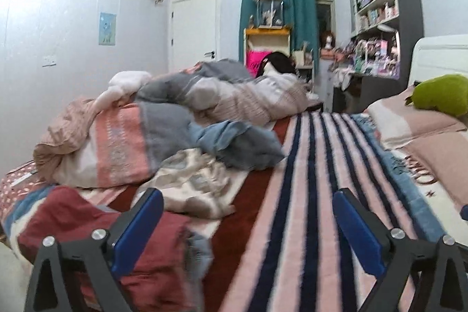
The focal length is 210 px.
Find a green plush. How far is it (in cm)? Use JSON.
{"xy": [425, 98], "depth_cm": 73.2}
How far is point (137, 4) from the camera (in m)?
2.302
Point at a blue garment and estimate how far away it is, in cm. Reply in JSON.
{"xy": [241, 144], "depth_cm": 63.0}
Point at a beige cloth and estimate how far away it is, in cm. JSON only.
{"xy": [192, 182], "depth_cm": 46.5}
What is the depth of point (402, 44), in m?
1.189
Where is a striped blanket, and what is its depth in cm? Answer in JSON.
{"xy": [285, 279], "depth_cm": 27.3}
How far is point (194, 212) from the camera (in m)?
0.402
